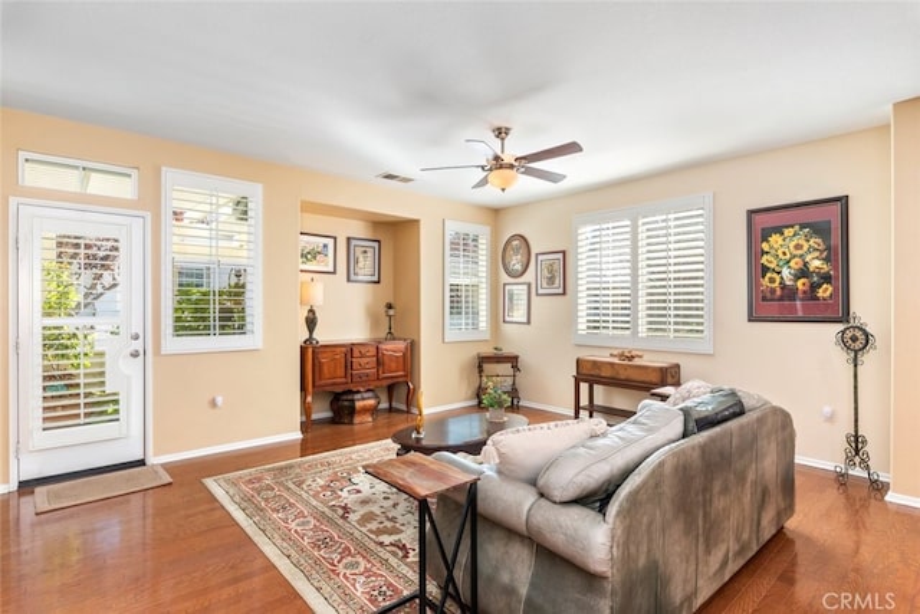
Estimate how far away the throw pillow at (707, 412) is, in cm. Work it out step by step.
Endpoints: (683, 421), (741, 398)
Physical span ~ 30.1 cm
Apparent span = sqrt((741 - 683)**2 + (421 - 398)**2) = 62 px
Focal length ~ 470 px
Depth = focal length * physical span / apparent span = 470 * 30.1 / 62 = 228.2 cm
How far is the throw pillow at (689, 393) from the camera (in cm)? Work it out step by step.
Endpoints: (665, 402), (707, 382)
Physical span ~ 26.3 cm
Apparent span = sqrt((707 - 665)**2 + (402 - 382)**2) = 47 px
Depth = focal length * physical span / apparent span = 470 * 26.3 / 47 = 263.0 cm
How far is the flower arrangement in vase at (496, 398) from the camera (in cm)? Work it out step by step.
Endpoints: (493, 380), (493, 422)
Physical span ~ 33.2 cm
Apparent span = 422 - 380 = 42 px
Depth = focal length * physical span / apparent span = 470 * 33.2 / 42 = 371.5 cm
